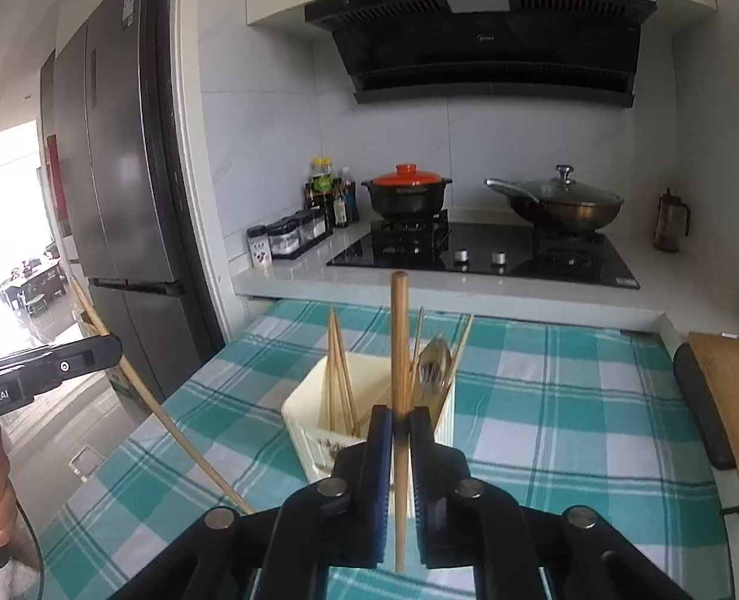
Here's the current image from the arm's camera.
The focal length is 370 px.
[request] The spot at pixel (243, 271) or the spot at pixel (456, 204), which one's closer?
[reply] The spot at pixel (243, 271)
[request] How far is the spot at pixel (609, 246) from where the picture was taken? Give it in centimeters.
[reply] Roughly 86.3cm
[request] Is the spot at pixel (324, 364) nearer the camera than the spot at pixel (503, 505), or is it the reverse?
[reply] The spot at pixel (503, 505)
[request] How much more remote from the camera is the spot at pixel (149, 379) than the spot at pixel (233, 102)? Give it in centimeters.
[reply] Roughly 51.6cm
